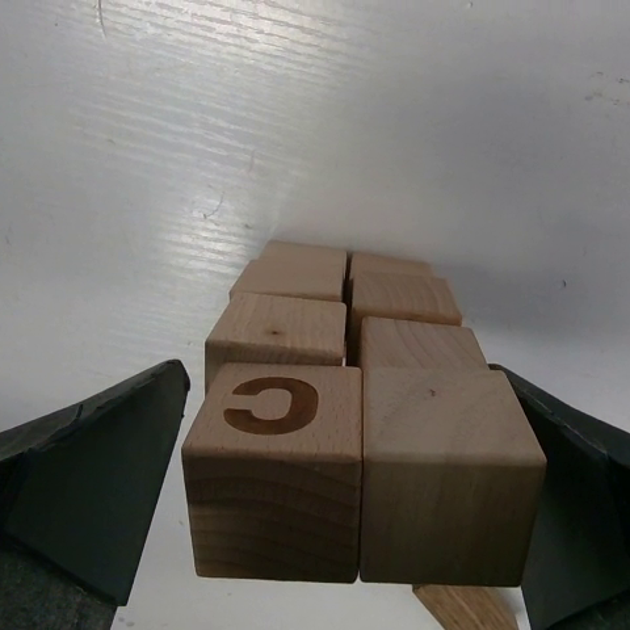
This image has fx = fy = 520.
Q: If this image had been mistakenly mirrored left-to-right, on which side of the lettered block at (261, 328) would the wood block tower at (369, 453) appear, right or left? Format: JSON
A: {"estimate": "left"}
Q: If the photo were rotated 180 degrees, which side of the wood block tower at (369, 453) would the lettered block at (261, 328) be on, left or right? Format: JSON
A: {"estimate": "right"}
